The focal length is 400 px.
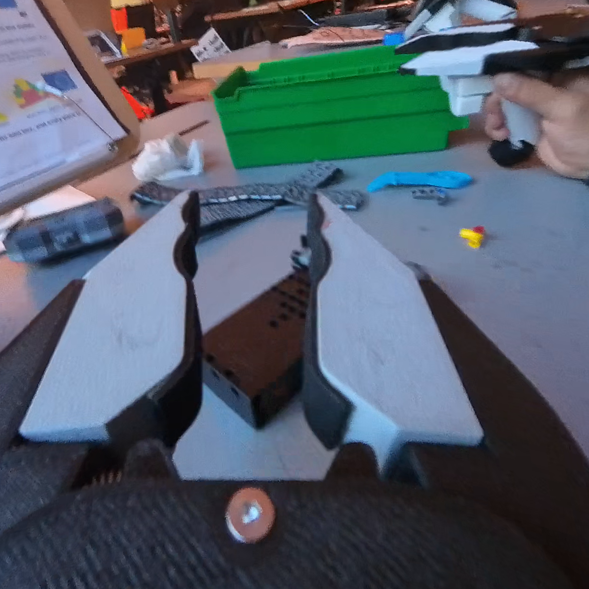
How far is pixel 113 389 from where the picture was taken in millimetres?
69

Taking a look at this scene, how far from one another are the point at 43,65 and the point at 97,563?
48.5 cm

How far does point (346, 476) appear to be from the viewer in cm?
6.3

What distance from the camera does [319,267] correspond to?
109mm

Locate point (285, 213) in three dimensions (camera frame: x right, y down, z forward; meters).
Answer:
(-0.011, -0.085, 0.397)

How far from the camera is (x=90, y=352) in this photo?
74 millimetres

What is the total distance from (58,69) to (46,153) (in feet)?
0.358

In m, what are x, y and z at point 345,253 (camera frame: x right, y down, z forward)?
(0.012, -0.011, 0.102)

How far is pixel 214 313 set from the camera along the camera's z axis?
0.938 ft

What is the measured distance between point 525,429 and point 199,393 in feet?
0.185

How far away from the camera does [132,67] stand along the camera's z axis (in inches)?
76.09

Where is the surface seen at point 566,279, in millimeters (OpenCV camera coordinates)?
(177, -14, 286)

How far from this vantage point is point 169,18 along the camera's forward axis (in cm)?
200.1

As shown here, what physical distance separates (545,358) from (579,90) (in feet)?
0.796

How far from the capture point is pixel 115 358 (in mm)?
74

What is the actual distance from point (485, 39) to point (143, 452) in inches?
17.22

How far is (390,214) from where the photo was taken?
14.76 inches
